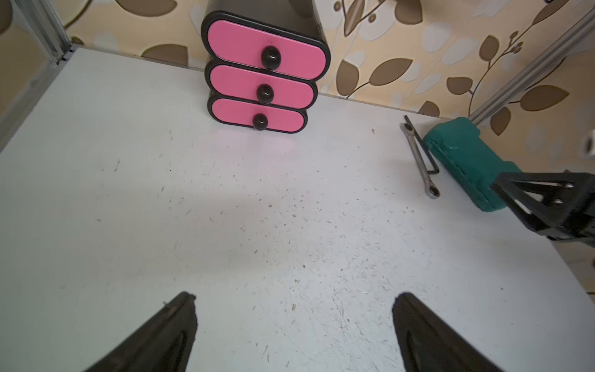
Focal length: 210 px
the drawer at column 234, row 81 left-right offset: 10.4 centimeters left
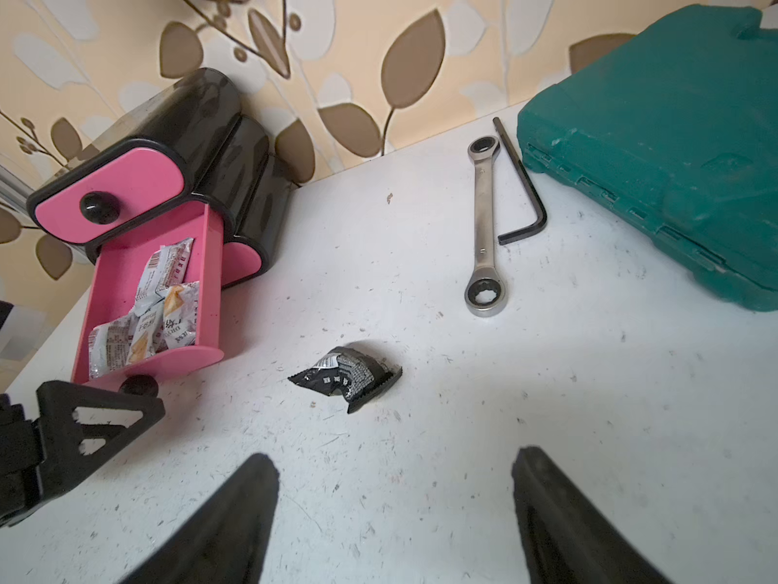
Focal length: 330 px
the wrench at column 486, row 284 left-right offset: 8.0 centimeters right
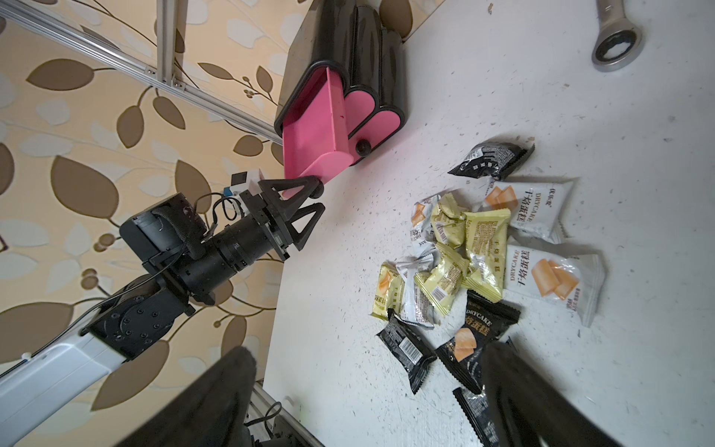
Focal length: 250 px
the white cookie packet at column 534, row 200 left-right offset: 16.6 centimeters right
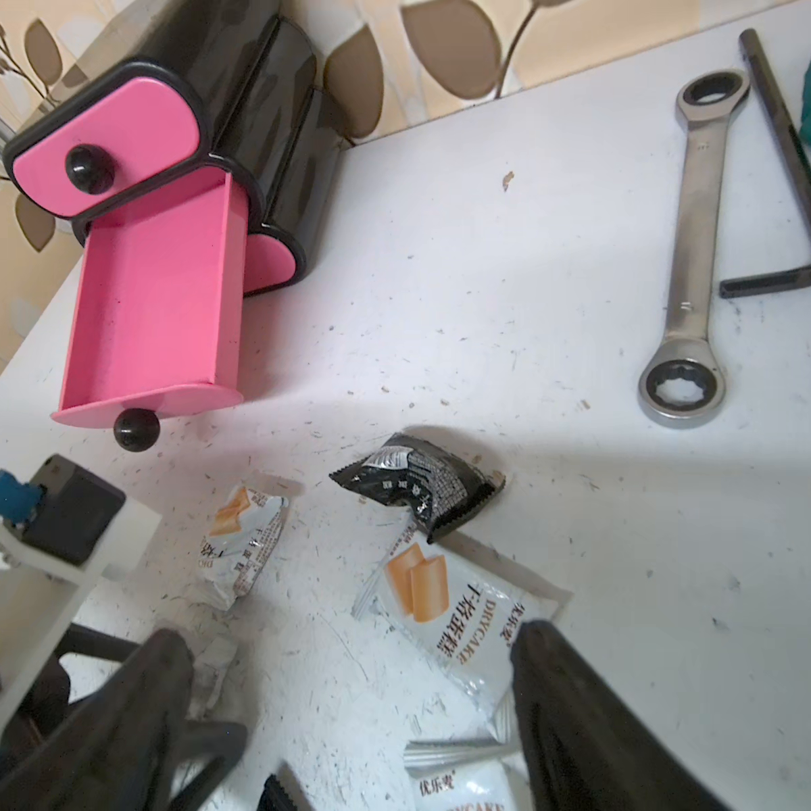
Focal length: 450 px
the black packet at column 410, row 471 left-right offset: 3.3 centimeters right
